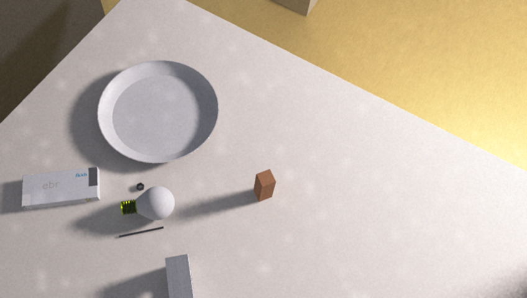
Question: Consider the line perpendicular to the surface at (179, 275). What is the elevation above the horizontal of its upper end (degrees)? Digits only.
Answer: 90

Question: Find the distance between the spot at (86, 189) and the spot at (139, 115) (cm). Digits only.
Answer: 18

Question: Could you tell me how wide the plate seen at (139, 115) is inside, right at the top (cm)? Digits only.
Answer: 23

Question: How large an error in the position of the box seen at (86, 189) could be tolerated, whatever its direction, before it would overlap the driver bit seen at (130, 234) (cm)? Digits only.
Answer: 8

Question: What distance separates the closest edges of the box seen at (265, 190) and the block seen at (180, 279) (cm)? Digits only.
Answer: 16

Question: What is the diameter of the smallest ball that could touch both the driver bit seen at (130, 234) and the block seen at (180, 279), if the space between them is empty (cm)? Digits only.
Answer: 7

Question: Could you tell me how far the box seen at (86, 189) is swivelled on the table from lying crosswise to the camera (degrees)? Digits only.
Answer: 10

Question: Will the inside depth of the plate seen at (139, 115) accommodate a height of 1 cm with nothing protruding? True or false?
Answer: True

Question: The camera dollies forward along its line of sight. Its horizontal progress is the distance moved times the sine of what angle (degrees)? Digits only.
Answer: 27

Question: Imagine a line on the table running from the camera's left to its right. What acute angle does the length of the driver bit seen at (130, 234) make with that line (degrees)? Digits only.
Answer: 14

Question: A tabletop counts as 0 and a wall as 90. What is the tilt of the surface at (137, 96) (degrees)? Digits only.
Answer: 0

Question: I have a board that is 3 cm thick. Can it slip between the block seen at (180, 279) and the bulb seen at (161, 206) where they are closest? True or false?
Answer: True

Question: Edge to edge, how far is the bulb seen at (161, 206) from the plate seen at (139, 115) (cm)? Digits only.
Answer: 5

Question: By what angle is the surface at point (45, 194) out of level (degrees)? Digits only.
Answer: 0

